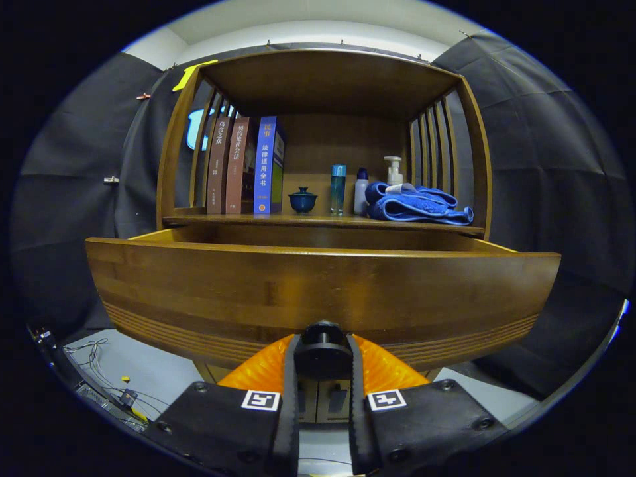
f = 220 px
### At what distance from the camera does the spot at (338, 269) appear in cm?
Approximately 13.1 centimetres

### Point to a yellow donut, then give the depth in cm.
No yellow donut visible

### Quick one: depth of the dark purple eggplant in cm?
Not in frame

### Point to the small dark blue lidded cup, then give the depth in cm.
(302, 198), 50.2 centimetres

